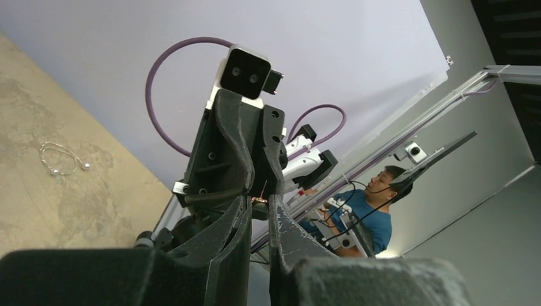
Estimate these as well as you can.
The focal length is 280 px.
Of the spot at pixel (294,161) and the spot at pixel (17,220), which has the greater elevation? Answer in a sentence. Of the spot at pixel (294,161) and the spot at pixel (17,220), the spot at pixel (294,161) is higher.
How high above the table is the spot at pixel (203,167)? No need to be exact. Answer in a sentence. Relative to the table, the height of the spot at pixel (203,167) is 33cm.
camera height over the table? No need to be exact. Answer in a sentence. The lens's height over the table is 41cm.
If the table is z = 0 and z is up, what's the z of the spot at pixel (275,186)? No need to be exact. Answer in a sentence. Measured up from the table, the spot at pixel (275,186) is at 38cm.
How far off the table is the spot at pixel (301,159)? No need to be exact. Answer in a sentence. Relative to the table, the height of the spot at pixel (301,159) is 38cm.
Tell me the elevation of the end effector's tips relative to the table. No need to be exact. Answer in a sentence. The tool tip's height over the table is 37cm.
